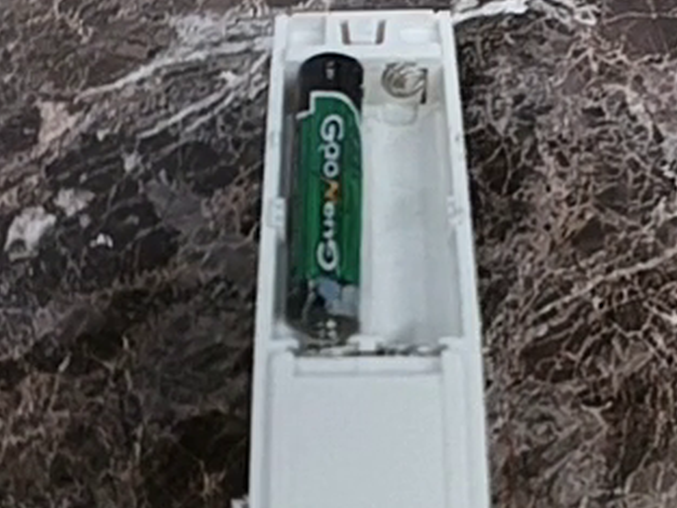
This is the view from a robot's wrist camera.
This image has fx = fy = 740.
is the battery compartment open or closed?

open, no cover on it

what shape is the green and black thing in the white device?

a long cylinder

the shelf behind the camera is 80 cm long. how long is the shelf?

the shelf is 80 cm long.

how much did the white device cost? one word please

unknown

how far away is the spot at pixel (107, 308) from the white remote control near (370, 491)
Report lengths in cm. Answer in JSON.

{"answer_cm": 12.4}

